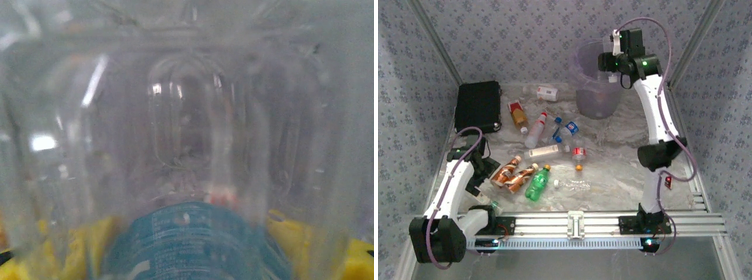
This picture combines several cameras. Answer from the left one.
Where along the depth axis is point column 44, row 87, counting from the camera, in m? 0.485 m
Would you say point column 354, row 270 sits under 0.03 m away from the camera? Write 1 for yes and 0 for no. 0
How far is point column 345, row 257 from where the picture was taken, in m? 0.059 m
